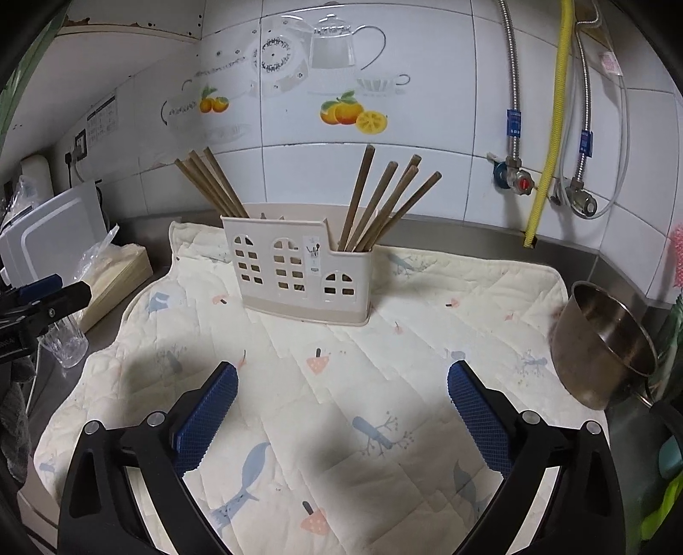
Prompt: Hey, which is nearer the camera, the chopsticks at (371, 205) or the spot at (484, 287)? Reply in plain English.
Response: Of the spot at (484, 287) and the chopsticks at (371, 205), the one nearer the lens is the chopsticks at (371, 205).

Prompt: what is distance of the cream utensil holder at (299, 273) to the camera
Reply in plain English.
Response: In this image, the depth of the cream utensil holder at (299, 273) is roughly 31.6 cm.

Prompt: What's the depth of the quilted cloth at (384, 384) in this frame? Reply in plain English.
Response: By my estimate, the quilted cloth at (384, 384) is 26.6 cm from the camera.

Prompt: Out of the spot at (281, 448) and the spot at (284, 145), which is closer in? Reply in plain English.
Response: For the spot at (281, 448) versus the spot at (284, 145), closer to the camera is the spot at (281, 448).

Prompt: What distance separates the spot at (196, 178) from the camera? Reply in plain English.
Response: The camera sees the spot at (196, 178) at a depth of 25.7 cm.

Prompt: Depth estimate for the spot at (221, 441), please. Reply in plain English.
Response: In camera coordinates, the spot at (221, 441) has a depth of 20.3 cm.

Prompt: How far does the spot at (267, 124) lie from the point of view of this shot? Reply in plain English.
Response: From where the picture was taken, the spot at (267, 124) is about 34.6 cm away.

